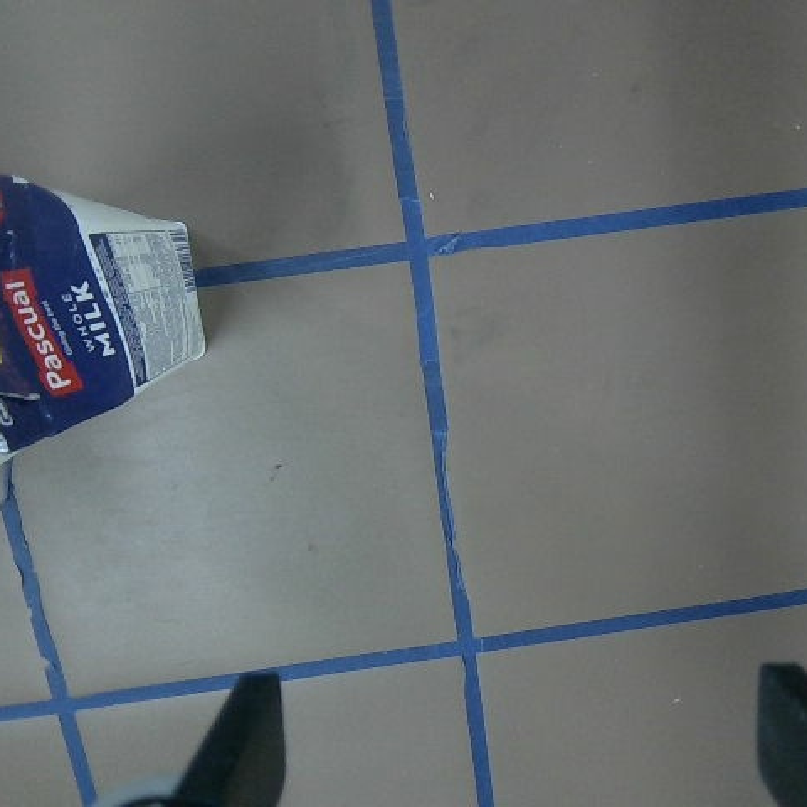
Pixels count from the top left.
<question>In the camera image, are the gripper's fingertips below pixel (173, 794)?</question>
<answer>no</answer>
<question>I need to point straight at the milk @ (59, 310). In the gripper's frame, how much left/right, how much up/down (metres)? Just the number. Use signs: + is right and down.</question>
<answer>[-0.157, -0.081]</answer>
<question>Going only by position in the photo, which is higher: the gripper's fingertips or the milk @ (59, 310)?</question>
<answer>the milk @ (59, 310)</answer>
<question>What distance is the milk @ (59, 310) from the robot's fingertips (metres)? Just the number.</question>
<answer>0.219</answer>
